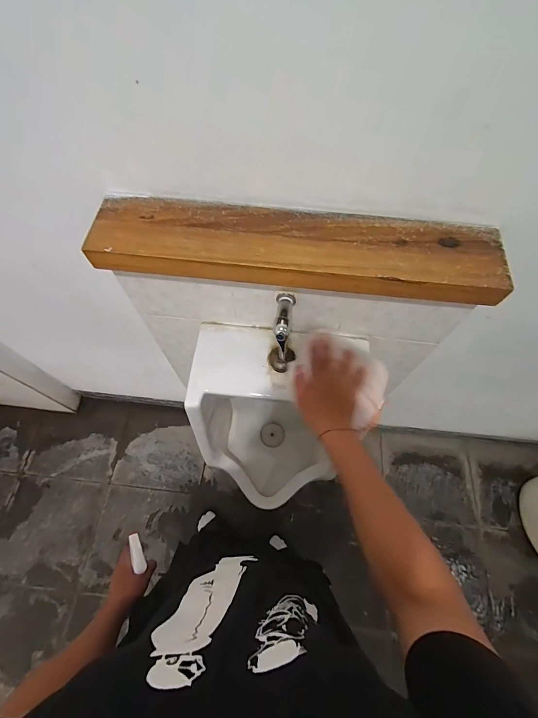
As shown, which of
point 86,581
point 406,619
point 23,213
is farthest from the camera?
point 86,581

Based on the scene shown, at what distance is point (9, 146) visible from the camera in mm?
837

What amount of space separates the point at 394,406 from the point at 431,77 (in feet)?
3.63

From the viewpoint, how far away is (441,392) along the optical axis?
1288 millimetres

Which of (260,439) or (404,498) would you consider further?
(404,498)

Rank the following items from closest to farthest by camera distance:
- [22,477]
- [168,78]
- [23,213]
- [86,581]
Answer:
1. [168,78]
2. [23,213]
3. [86,581]
4. [22,477]

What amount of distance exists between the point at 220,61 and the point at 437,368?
46.20 inches

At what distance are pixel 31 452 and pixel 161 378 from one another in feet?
2.20

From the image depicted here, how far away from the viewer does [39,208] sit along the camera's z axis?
38.36 inches

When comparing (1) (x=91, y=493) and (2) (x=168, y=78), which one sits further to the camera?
(1) (x=91, y=493)

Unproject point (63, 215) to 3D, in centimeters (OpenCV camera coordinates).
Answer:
(-65.7, -45.7, 103.2)

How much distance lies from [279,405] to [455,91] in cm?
82.7

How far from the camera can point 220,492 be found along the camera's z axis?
54.62 inches

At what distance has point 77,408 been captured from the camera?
155.0 centimetres

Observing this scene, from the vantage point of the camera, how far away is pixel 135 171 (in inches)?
18.90

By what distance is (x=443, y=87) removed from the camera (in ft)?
1.85

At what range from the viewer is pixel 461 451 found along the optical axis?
4.989 ft

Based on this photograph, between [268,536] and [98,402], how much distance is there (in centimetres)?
100.3

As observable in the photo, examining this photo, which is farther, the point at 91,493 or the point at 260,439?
the point at 91,493

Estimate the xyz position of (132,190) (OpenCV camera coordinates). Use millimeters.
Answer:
(-206, -255, 489)

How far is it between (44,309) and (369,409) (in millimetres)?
1190

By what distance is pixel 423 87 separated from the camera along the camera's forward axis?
563 millimetres

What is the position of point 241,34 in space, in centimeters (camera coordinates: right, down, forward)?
(-4.3, -51.1, 50.9)
